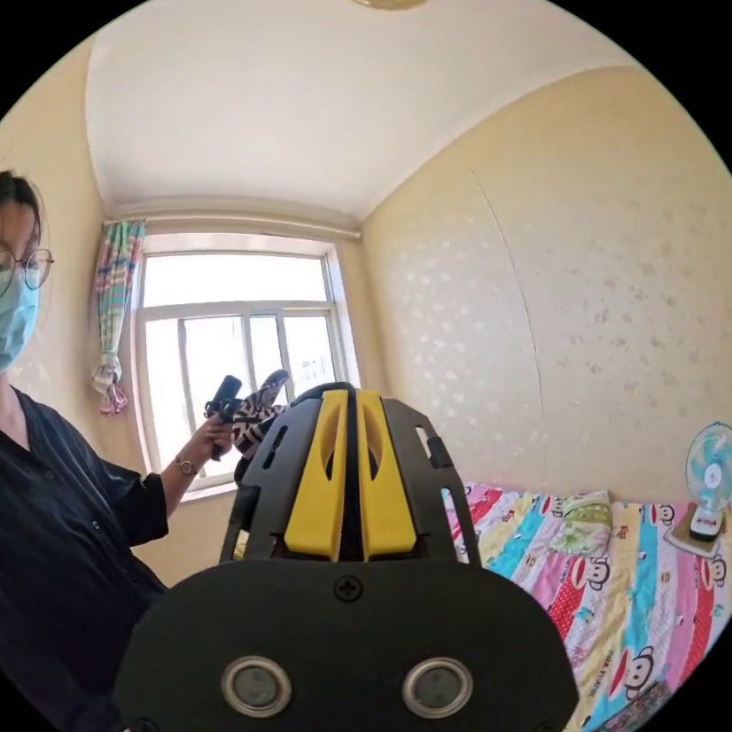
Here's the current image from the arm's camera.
Query: I need the actual distance from the spot at pixel (240,579) to the spot at pixel (531,314), not the on-screen one. I need it in feet. Number only.
Result: 5.0
Query: How much more remote from the camera is the spot at pixel (462,284) than the spot at pixel (531,314) in feet? Number only.
Result: 1.1
Query: I want to know how far the spot at pixel (362,208) is from the camera. I need it in feet. Number only.
Result: 6.9
Query: How far are the spot at pixel (324,522) and the spot at pixel (471,395) from each other in feet? Number only.
Result: 5.4
Query: Range to the spot at pixel (249,317) in feet? Number only.
Result: 5.8
Query: How far is it from the spot at pixel (462,284) over to the spot at pixel (362,208) in feet? Number only.
Result: 4.2
